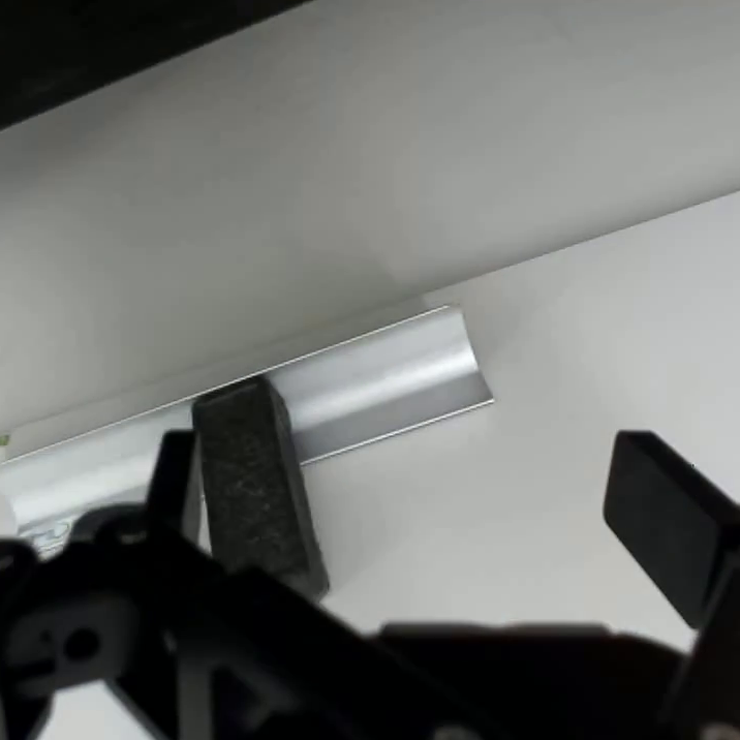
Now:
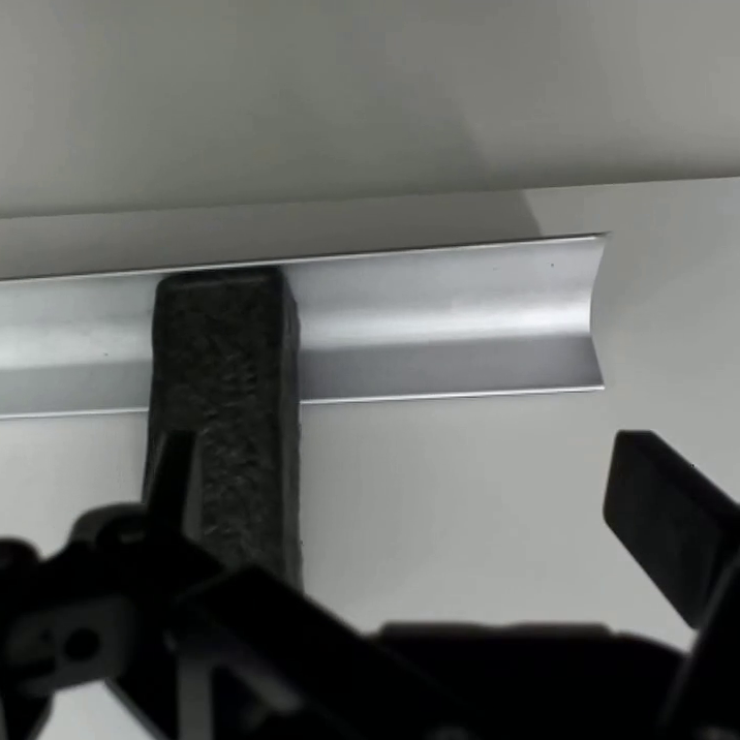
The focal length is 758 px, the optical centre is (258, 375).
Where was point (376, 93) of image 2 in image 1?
[314, 261]
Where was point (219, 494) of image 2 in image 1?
[255, 516]
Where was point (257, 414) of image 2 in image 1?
[268, 464]
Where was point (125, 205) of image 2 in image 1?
[160, 378]
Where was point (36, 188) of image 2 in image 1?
[96, 383]
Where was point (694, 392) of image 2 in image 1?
[554, 387]
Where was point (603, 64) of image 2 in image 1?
[459, 203]
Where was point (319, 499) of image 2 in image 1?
[328, 519]
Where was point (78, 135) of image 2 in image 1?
[117, 342]
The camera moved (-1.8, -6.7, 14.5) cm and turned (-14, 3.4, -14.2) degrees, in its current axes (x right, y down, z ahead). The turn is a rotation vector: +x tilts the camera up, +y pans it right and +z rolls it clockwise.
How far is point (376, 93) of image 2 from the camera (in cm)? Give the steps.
Match in image 1: (314, 261)
Lens distortion: small
With the camera's turn undone = (314, 261) rotated by (14, -3.4, 14.2) degrees = (323, 76)
Shift in x = 323 - 376 = -53 px
Pixels from centre = 323 - 258 = 65 px
Depth = (focal length * move right - pixels from centre * move ahead) / shift = (758 * (-1.8) - 65 * 14.5) / (-53) = (-1364.4 - 942.5) / (-53) = -2306.9 / (-53) = 43.5 cm
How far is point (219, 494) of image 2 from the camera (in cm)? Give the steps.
Match in image 1: (255, 516)
Lens distortion: small
With the camera's turn undone = (255, 516) rotated by (14, -3.4, 14.2) degrees = (199, 321)
Shift in y = 321 - 494 = -173 px
Pixels from centre = 321 - 375 = -54 px
Depth = (focal length * move down - pixels from centre * move ahead) / shift = (758 * (-6.7) - (-54) * 14.5) / (-173) = (-5078.6 - (-783)) / (-173) = -4295.6 / (-173) = 24.8 cm
